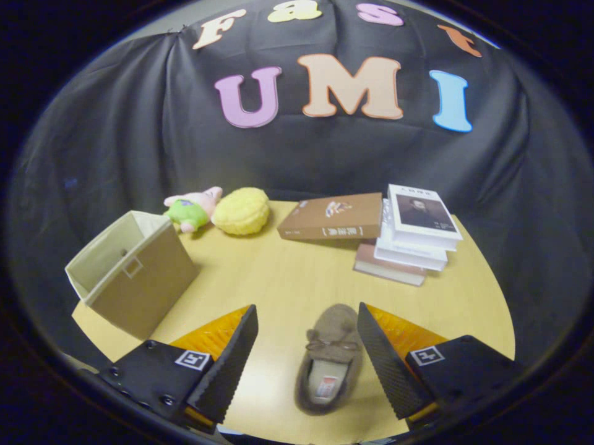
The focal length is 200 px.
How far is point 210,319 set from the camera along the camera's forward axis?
1.116 ft

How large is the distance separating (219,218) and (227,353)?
49.3 cm

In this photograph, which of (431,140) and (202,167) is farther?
(202,167)

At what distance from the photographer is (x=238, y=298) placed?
384mm

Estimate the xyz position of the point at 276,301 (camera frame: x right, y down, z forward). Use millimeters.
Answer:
(-42, 177, 371)

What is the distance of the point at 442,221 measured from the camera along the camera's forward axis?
351mm

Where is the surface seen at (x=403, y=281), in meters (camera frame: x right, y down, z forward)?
(0.217, 0.138, 0.360)

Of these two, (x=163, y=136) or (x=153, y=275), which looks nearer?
(x=153, y=275)

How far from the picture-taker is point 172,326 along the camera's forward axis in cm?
31.7

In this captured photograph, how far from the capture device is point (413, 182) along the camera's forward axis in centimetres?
65.5

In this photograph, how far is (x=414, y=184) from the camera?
0.657 meters

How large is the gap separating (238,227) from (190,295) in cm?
23.7

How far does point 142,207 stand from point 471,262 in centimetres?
130.6

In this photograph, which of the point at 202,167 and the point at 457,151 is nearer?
the point at 457,151

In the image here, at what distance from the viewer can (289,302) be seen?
1.200 feet

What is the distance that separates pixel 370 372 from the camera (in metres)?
0.216

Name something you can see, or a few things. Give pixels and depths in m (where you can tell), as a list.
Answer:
- yellow plush ball (241, 211): 0.521 m
- beige fabric storage box (132, 272)
- brown book (333, 217): 0.479 m
- brown slipper-style shoe (330, 361)
- wooden table (292, 278): 0.419 m

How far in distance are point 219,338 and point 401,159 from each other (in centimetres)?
75.5
